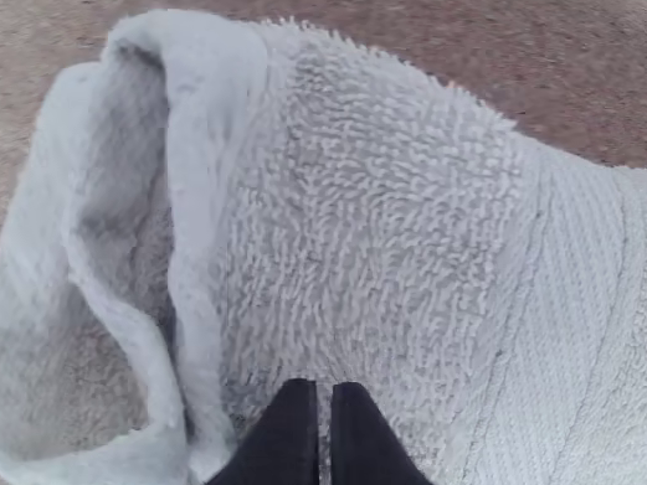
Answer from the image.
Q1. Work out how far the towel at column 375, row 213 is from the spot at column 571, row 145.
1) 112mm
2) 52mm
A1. 2)

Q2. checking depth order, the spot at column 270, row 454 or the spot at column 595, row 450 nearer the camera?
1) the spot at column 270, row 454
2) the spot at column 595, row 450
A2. 1)

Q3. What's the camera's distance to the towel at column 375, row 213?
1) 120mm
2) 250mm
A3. 1)

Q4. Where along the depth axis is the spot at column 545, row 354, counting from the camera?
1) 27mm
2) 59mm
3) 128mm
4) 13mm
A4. 3)

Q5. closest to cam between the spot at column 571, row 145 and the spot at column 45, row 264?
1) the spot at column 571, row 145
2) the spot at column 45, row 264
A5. 2)

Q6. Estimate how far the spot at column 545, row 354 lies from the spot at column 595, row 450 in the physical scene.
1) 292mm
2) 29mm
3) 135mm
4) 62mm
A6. 2)

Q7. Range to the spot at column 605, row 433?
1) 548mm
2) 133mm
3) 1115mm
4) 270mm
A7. 2)

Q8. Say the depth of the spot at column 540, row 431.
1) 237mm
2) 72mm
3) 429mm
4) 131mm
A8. 4)

